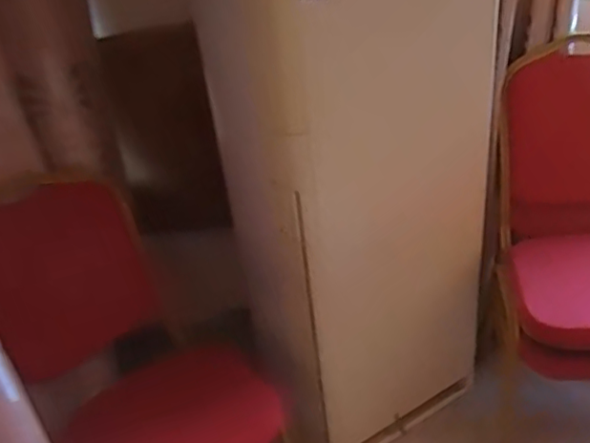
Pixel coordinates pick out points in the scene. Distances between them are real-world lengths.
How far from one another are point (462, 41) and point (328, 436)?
44.26 inches

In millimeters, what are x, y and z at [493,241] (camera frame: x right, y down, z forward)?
(573, 56, 1701)

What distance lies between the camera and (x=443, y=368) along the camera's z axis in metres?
1.87

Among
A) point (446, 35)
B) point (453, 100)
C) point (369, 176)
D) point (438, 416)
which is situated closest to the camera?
point (446, 35)

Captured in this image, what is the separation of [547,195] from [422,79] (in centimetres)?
62.4

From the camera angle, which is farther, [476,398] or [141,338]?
[476,398]

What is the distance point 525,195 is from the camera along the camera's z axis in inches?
67.26

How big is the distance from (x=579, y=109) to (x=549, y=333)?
60.3cm

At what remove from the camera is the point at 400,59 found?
1254 mm

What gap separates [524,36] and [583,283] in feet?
2.13

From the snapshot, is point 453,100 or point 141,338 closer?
point 453,100

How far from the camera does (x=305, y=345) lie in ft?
7.00

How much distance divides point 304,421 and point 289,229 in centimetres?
55.9

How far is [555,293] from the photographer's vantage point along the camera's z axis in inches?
59.72

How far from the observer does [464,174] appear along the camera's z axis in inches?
61.66

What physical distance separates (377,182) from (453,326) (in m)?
0.59

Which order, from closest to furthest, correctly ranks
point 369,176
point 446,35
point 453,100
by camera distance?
point 446,35 < point 453,100 < point 369,176

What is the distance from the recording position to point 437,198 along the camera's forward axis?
162.3 centimetres

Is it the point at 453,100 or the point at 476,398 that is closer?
the point at 453,100

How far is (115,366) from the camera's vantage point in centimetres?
163.9

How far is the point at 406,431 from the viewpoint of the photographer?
1.78 meters

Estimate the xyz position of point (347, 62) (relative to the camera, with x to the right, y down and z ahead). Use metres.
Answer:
(0.108, -0.319, 1.211)

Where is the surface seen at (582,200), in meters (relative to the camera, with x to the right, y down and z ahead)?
(0.819, -0.059, 1.661)
